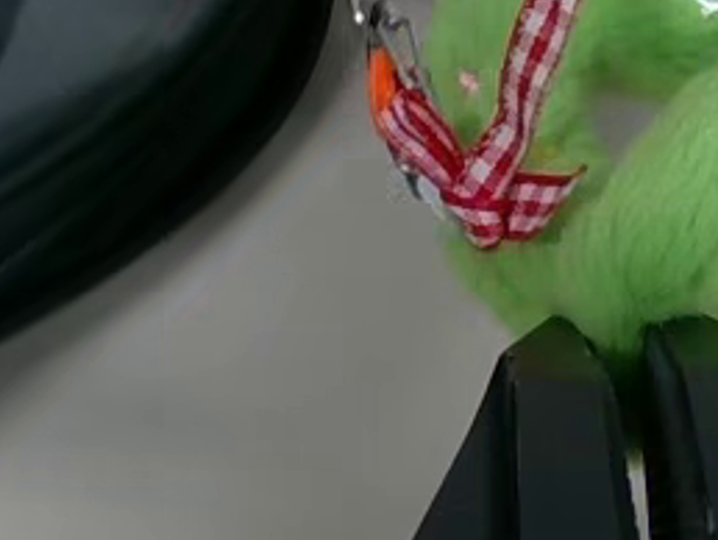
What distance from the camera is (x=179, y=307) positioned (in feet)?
0.554

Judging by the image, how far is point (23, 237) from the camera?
15.5cm

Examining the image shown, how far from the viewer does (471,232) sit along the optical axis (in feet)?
0.340

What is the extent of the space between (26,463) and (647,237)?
0.349 feet

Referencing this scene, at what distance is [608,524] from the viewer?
0.215 ft

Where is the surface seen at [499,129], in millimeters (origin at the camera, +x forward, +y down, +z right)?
(101, -13, 13)

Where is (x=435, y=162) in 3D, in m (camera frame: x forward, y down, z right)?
(0.104, -0.010, 0.007)

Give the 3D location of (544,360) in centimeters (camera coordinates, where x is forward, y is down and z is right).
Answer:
(8.1, 0.7, 1.4)

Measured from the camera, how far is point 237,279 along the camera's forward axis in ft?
0.556

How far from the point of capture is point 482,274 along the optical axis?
0.347 feet

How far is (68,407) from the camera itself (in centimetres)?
16.5

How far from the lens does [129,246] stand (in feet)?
0.559

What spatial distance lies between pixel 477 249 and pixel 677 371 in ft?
0.105

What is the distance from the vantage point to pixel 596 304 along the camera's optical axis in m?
0.089
